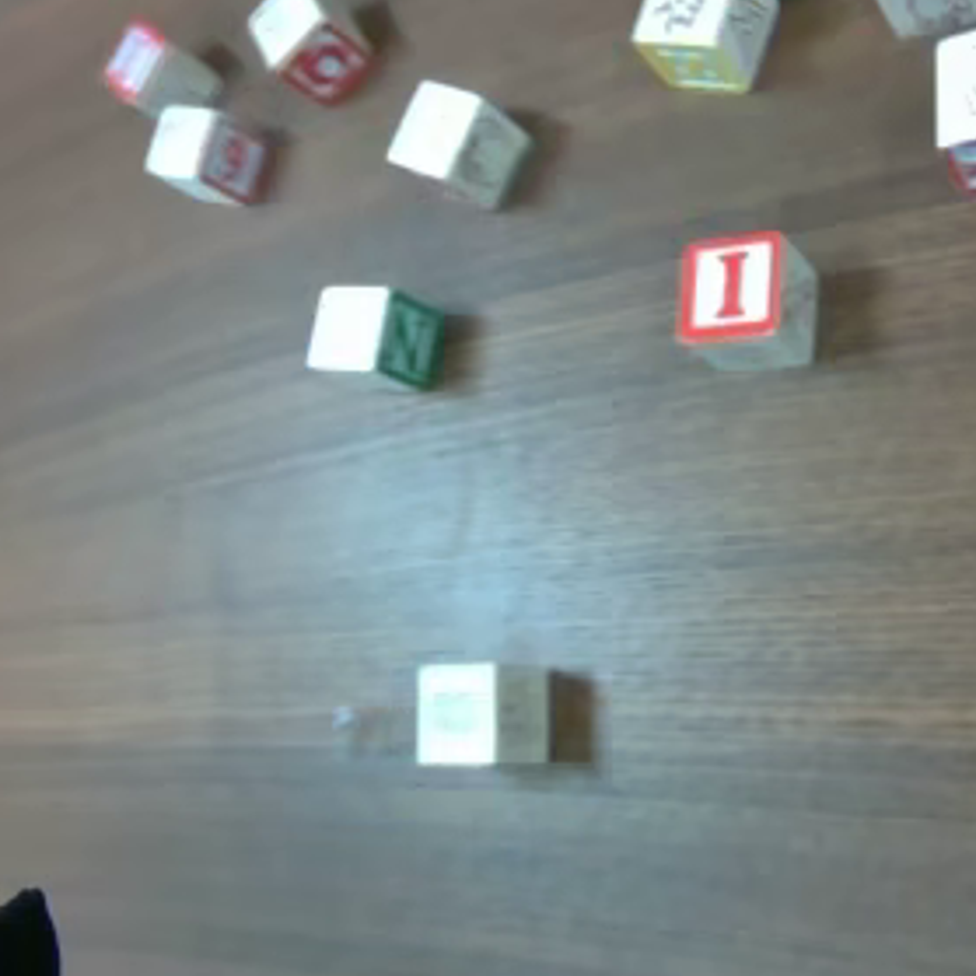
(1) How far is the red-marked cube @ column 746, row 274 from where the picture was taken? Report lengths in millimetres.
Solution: Close to 315mm.
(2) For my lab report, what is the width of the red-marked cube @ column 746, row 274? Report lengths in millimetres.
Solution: Roughly 39mm.
